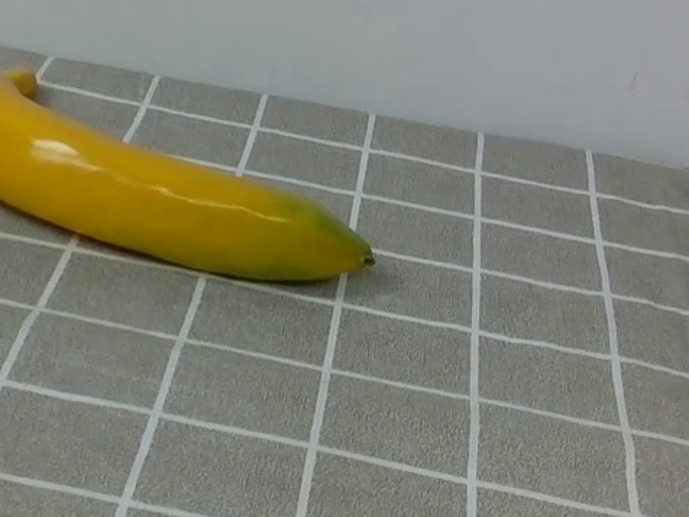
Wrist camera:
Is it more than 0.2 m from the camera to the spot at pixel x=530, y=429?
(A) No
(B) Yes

(B)

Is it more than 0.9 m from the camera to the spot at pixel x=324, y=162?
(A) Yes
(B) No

(B)

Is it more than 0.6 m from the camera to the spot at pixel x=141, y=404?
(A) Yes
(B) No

(B)

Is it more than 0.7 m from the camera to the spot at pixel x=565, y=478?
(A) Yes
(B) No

(B)

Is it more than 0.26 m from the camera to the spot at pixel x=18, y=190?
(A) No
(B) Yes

(B)

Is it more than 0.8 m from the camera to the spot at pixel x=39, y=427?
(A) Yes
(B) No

(B)

